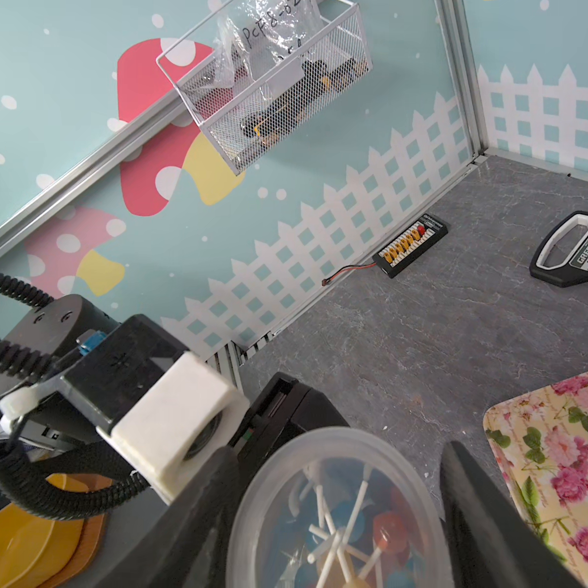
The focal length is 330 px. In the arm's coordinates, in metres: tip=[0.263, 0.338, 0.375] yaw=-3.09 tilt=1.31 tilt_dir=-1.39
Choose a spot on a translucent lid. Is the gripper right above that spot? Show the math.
Translucent lid: at (330, 458)
Spot straight below the gripper: below the picture
Error right in the picture ~ 0.000 m
Error up in the picture ~ 0.002 m
Picture right, in the arm's axes = (cos(yaw), sin(yaw)) = (cos(-3.09), sin(-3.09)) = (-0.999, -0.052)
Picture up, in the arm's axes = (-sin(yaw), cos(yaw)) = (0.052, -0.999)
Move = error right * picture right + error up * picture up = 0.000 * (-0.999, -0.052) + 0.002 * (0.052, -0.999) = (0.000, -0.002) m
Goal = tip + move = (0.263, 0.338) + (0.000, -0.002) = (0.263, 0.336) m
Distance to move = sqrt(0.000**2 + (-0.002)**2) = 0.002 m
Lined up (within 0.02 m)? 0.002 < 0.02, so yes
